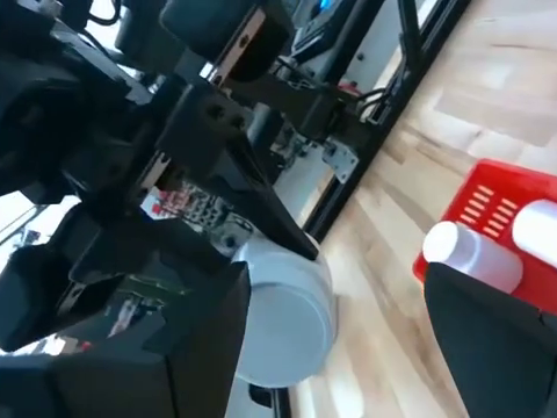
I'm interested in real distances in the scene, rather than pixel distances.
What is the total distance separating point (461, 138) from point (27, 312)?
0.435m

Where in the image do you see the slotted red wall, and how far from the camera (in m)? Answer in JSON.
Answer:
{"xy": [484, 213], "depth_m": 0.314}

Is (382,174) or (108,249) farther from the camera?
(382,174)

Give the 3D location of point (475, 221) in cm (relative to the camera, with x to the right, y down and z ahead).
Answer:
(17.2, 1.1, 31.6)

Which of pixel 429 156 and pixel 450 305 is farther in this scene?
pixel 429 156

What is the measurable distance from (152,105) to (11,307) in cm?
10.3

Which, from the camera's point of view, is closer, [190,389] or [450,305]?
[190,389]

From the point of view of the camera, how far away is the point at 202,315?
0.073 m

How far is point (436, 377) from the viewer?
0.324 meters

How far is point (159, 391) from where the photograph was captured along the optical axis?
0.182 ft

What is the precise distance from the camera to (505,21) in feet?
1.438

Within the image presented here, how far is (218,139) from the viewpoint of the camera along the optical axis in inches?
6.18

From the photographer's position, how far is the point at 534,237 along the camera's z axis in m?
0.249

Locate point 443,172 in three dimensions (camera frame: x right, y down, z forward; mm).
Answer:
(197, -43, 434)

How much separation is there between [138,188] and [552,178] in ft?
0.826

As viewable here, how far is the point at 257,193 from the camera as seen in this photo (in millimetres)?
161

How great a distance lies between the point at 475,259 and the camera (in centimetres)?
27.2

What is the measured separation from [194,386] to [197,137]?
109 millimetres
